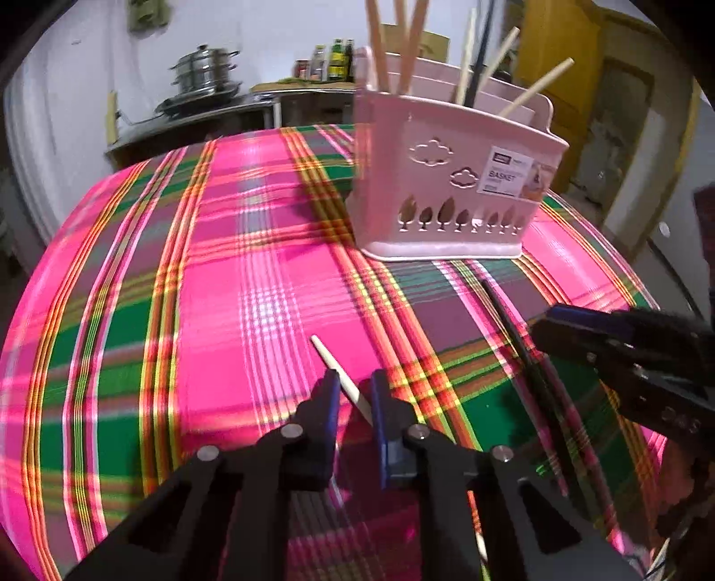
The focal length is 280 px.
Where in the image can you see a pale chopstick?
(344, 380)

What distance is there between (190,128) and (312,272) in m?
1.14

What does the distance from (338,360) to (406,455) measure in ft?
0.23

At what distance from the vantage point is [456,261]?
19.0cm

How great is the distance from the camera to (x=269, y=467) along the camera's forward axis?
0.193ft

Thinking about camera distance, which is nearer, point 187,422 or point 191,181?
point 187,422

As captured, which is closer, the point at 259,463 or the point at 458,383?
the point at 259,463

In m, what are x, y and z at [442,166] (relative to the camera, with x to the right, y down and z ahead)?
(0.051, -0.080, 0.136)

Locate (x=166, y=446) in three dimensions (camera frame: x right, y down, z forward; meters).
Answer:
(-0.088, 0.065, 0.094)

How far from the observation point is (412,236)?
0.578 ft

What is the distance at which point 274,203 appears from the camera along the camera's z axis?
223mm

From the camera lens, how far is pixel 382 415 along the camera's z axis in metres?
0.09

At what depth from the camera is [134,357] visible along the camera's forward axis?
12.0 centimetres

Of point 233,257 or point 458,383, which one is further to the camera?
point 233,257

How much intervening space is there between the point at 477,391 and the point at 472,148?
0.13 metres

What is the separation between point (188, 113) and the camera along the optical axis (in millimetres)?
700

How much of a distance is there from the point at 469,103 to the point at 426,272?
124mm

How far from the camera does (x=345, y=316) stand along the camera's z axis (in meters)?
0.15
